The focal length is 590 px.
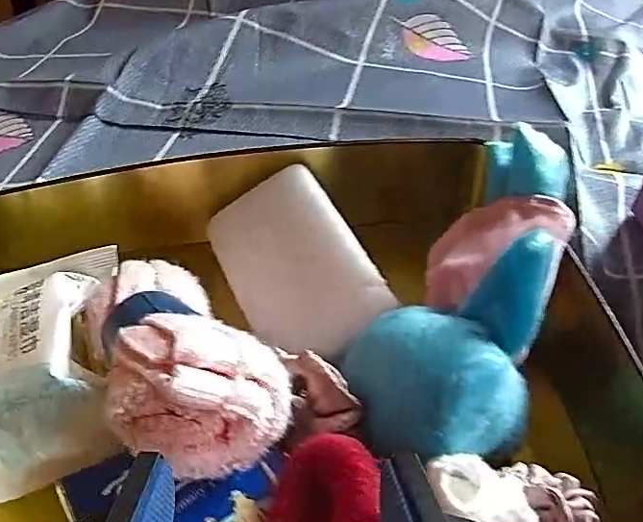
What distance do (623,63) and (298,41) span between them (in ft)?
1.005

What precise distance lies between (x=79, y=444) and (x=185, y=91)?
1.003 ft

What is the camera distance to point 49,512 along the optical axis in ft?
0.637

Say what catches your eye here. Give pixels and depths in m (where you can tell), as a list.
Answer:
- blue band [143, 308]
- wipes packet [19, 368]: 0.194 m

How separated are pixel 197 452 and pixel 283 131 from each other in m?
0.264

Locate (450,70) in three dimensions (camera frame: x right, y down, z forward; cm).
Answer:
(10.8, -15.8, 46.7)

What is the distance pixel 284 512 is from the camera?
16.1 centimetres

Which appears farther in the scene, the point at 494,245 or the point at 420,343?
the point at 494,245

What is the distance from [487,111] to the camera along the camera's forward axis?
40.9 cm

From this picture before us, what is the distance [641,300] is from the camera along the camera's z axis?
11.11 inches

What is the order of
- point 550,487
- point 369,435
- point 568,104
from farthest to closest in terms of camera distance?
point 568,104, point 369,435, point 550,487

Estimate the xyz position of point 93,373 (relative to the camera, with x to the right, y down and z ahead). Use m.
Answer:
(-0.082, 0.040, 0.200)

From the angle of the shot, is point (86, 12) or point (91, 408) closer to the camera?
point (91, 408)

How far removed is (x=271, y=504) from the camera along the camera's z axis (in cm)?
16.8

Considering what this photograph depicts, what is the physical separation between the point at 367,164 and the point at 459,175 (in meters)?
0.048

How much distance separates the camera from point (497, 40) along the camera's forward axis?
50.8cm

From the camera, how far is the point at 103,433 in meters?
0.184

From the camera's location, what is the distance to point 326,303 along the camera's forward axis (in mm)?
238
